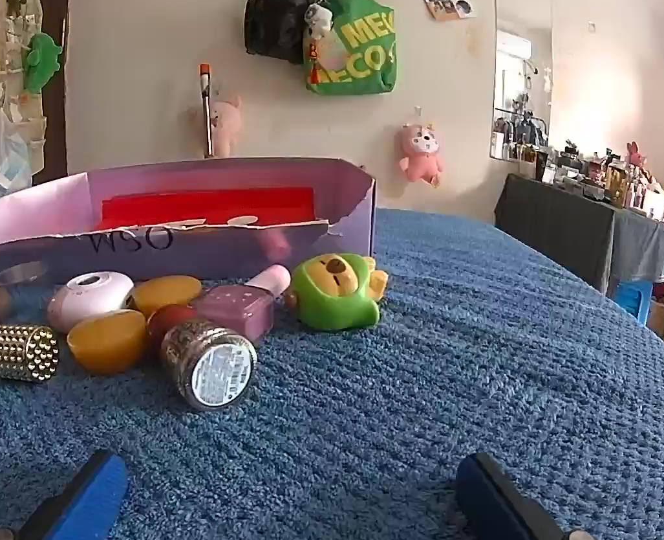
The nearer to the camera, of the spot at pixel (32, 78) and the spot at pixel (282, 537), is the spot at pixel (282, 537).
The spot at pixel (227, 390) sits 13.5 centimeters from the camera.
From where the picture was taken, the spot at pixel (360, 9) is about 117.4 centimeters away.
Along the camera's viewing axis, the spot at pixel (89, 87) is 129.0 centimeters out.
The spot at pixel (319, 78) lies at a distance from the spot at pixel (282, 537) of about 139.7 centimeters.
The spot at pixel (85, 32) has a depth from the camera of 120.1 centimeters.
From the lens, the spot at pixel (319, 78) is about 127.0 centimeters away.
